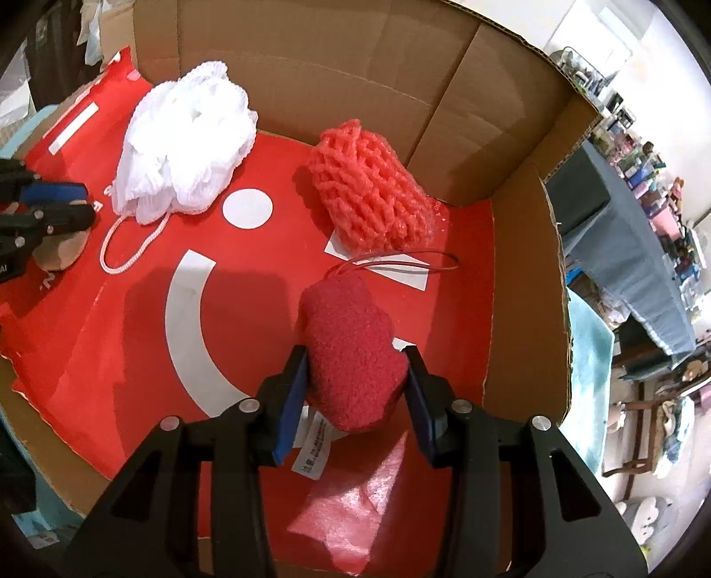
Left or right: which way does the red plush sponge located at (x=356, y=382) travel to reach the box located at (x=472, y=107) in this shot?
Right.

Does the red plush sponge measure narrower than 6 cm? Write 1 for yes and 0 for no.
1

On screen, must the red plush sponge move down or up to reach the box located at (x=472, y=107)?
Up.

